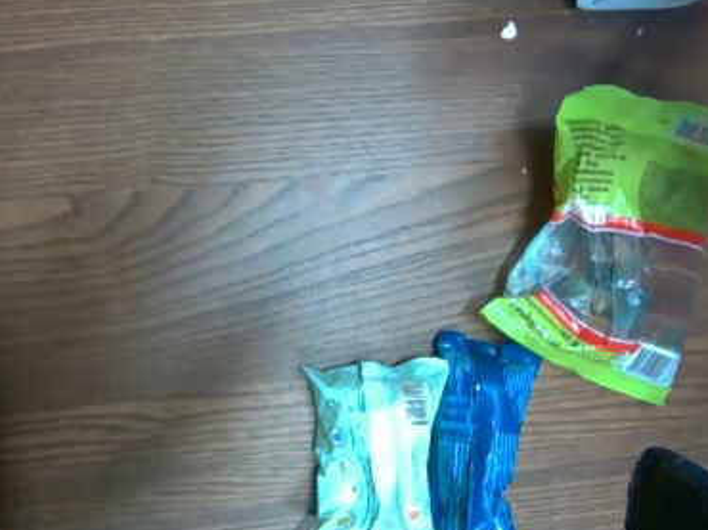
| TCP advance needed to reach the blue packet | 212 mm |
| lateral gap from the gripper to the blue packet | 110 mm to the right |
